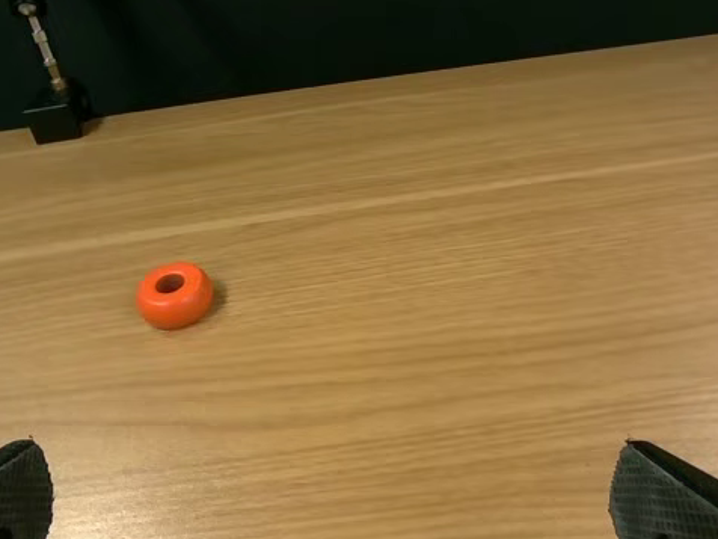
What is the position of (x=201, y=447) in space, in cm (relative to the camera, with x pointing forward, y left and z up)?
(26.6, 7.2, -8.2)

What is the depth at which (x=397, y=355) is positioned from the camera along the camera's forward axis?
302 mm

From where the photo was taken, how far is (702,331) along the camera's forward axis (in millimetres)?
298

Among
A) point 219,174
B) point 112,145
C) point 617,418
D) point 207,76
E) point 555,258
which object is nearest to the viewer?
point 617,418

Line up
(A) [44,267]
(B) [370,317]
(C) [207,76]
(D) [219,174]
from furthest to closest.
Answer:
1. (C) [207,76]
2. (D) [219,174]
3. (A) [44,267]
4. (B) [370,317]

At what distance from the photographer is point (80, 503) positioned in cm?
24.8

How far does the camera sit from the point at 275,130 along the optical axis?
520 mm

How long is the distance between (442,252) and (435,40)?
0.41 m

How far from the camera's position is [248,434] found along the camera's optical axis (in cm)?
27.0

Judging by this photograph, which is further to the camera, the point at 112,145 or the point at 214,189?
the point at 112,145

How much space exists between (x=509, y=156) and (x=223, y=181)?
0.22 meters

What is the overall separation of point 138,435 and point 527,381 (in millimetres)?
186

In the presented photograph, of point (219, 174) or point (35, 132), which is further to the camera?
point (35, 132)

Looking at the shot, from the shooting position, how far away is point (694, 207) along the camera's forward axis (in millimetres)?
379

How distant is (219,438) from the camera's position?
270mm

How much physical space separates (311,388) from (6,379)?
0.555 ft

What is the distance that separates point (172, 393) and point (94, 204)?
0.727 feet

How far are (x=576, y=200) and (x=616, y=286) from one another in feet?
0.29

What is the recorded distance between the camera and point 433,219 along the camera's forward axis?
0.39 meters

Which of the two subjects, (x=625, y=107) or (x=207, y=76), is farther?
(x=207, y=76)

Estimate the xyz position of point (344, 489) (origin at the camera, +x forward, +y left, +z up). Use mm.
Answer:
(245, 6, -92)

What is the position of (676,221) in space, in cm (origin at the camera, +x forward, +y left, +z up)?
(36.9, -19.6, 3.0)

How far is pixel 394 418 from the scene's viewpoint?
0.27 m
